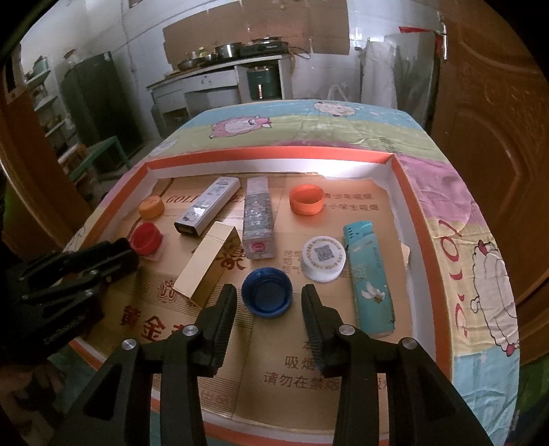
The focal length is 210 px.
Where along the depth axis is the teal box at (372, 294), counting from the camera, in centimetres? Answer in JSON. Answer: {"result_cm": 11.2}
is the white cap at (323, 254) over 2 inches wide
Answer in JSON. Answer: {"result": false}
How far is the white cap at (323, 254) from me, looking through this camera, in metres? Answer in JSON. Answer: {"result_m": 0.131}
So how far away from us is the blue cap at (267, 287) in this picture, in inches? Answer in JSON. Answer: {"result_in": 5.0}
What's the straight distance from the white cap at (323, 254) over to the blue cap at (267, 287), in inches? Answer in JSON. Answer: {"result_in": 1.6}
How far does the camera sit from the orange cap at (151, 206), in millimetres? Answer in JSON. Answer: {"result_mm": 193}
